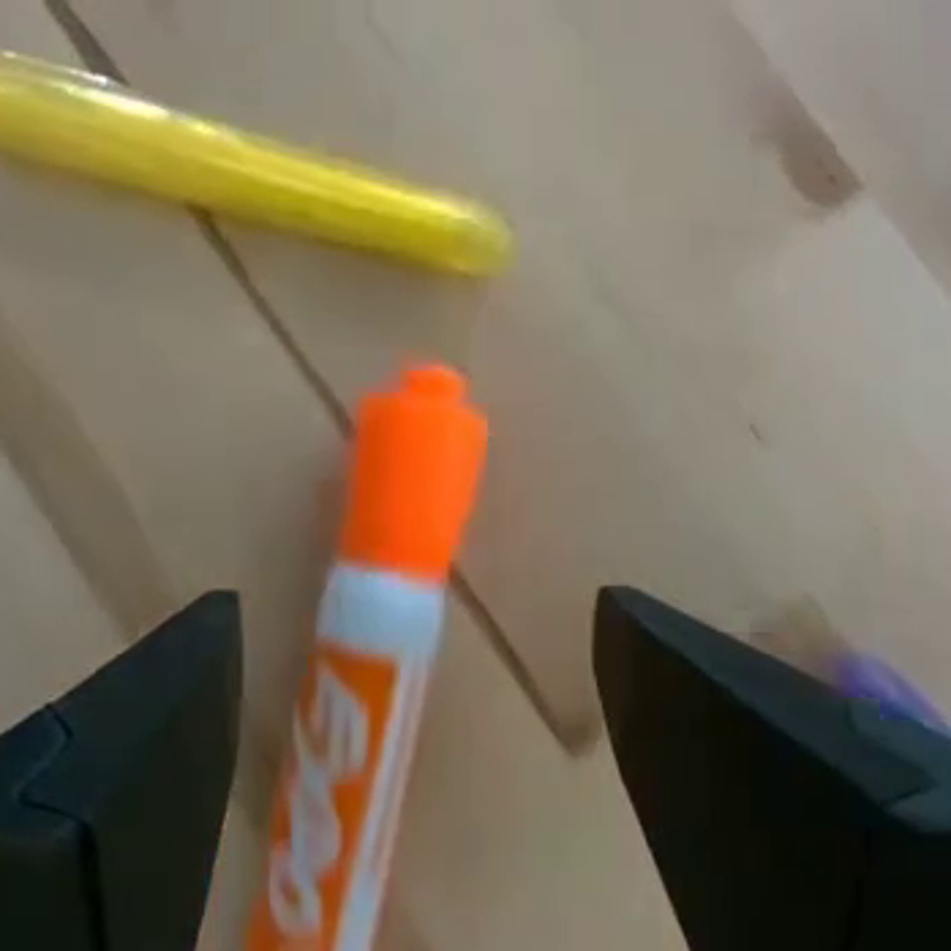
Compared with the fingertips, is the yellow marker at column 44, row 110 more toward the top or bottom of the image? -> Top.
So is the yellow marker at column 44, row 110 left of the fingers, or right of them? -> left
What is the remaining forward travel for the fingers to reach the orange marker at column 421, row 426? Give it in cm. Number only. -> 2.0
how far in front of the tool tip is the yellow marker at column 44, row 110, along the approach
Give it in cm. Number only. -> 4.5
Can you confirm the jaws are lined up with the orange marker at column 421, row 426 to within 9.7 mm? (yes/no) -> No.
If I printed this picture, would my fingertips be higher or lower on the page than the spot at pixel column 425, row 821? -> Higher.
